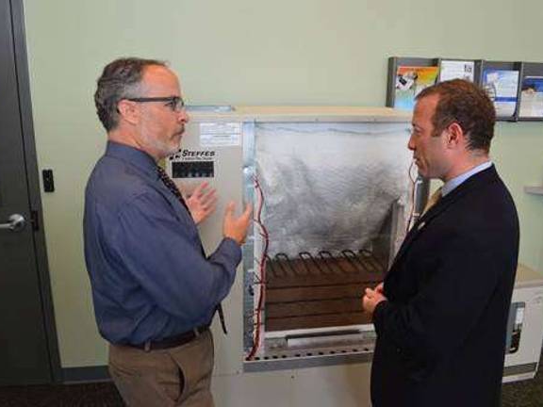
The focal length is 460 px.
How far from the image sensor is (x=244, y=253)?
5.15ft

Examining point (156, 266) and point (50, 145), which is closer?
point (156, 266)

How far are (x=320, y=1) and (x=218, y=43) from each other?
0.50 meters

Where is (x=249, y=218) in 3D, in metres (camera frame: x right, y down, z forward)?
(-0.07, 0.04, 1.41)

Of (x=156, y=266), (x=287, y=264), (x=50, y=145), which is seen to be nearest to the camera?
(x=156, y=266)

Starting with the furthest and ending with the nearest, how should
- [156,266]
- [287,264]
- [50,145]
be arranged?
1. [50,145]
2. [287,264]
3. [156,266]

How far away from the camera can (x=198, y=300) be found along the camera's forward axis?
1.10 m

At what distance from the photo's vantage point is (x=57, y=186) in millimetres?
2097

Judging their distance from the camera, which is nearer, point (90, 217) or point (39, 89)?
point (90, 217)

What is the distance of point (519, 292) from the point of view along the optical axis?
7.21ft

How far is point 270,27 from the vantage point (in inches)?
82.4

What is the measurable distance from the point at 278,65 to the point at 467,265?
1.40 m

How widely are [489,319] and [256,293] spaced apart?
2.48 ft

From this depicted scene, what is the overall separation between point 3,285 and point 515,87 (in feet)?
8.80

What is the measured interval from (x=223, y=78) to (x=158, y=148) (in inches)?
40.1

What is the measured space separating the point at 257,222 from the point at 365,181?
1.37ft

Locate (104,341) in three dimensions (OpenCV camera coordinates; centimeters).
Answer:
(-83, 69, 231)

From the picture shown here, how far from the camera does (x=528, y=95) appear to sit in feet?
7.91

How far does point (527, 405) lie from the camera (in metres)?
2.23

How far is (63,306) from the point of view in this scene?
223cm

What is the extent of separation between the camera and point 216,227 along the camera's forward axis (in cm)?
154

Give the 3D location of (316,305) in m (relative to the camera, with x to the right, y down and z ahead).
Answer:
(0.17, 0.38, 1.72)

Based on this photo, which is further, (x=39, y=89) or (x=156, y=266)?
(x=39, y=89)
